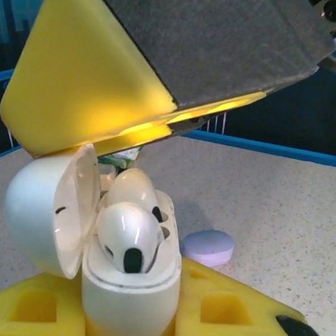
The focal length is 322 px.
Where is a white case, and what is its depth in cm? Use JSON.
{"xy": [131, 295], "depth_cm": 5.5}
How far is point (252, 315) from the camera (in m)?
0.060
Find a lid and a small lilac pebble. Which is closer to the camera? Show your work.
Lid: at (49, 212), depth ≈ 5.7 cm
Small lilac pebble: at (209, 247), depth ≈ 36.5 cm
Comparison: 5.7 < 36.5
Answer: lid
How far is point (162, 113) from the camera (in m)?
0.061
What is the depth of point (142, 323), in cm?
5.7
